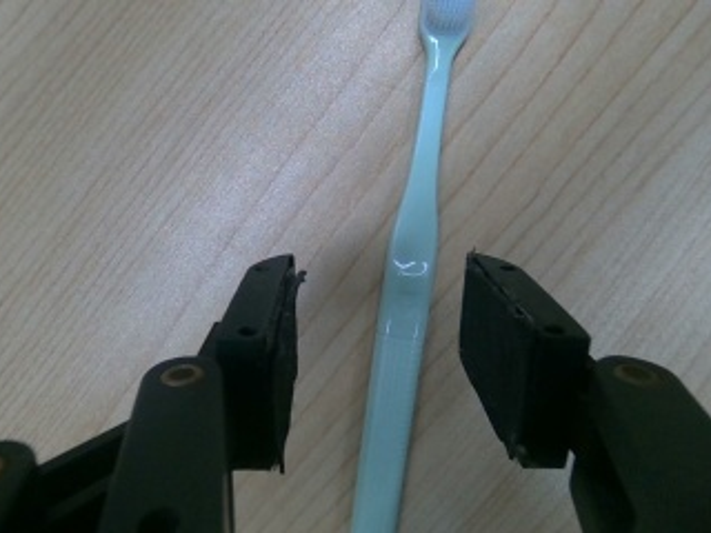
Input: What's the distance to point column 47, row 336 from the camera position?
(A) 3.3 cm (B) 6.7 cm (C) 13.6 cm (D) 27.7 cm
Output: C
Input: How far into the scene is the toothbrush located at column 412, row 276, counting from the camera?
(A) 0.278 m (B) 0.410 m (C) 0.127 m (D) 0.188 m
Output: C
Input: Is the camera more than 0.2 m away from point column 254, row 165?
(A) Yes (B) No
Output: B
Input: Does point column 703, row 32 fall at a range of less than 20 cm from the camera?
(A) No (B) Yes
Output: B
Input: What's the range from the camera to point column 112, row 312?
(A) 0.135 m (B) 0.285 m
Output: A
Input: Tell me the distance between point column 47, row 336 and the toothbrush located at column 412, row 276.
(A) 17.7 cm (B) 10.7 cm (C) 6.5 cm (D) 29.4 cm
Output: B
